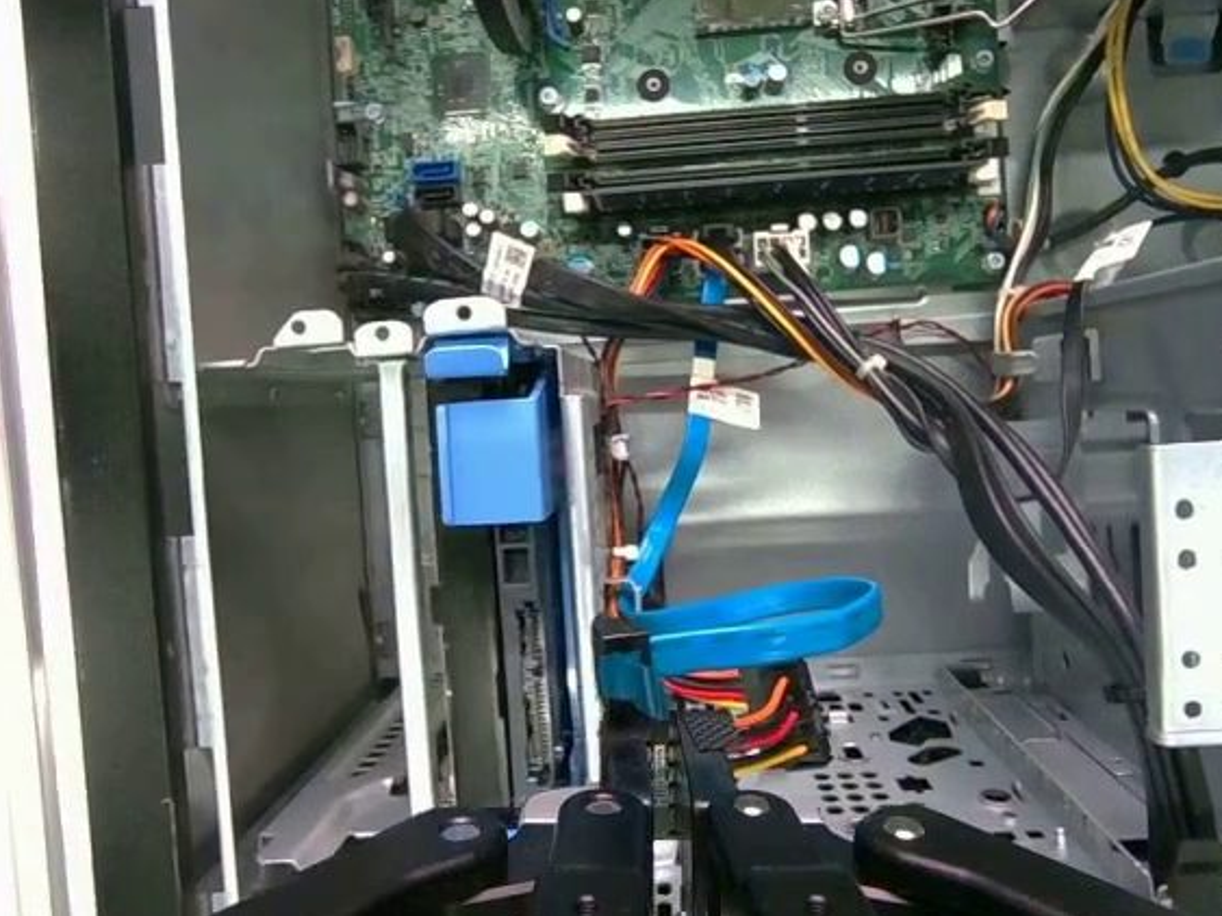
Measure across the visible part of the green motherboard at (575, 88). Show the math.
Real span ≈ 24.5 cm
Endpoints: (335, 88), (1001, 88)
Span in pixels = 1001 - 335 = 666 px
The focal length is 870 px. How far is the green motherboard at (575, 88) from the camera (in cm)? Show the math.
Depth = focal length * real span / span in pixels = 870 * 24.5 / 666 = 32.0 cm
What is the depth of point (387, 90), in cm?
32.3
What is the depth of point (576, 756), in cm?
19.4
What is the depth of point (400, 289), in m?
0.27
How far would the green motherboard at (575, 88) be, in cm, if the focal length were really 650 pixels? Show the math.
Depth = focal length * real span / span in pixels = 650 * 24.5 / 666 = 23.9 cm
